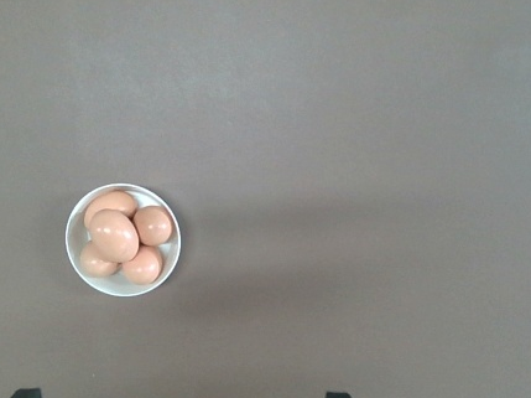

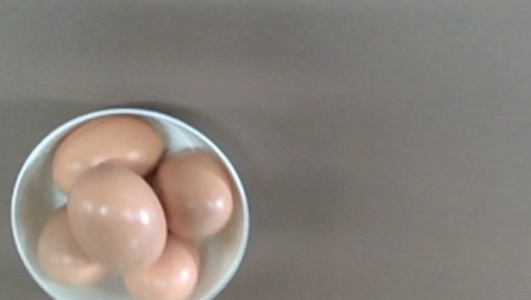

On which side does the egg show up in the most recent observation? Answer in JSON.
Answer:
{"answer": "left"}
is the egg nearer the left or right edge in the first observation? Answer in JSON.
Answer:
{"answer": "left"}
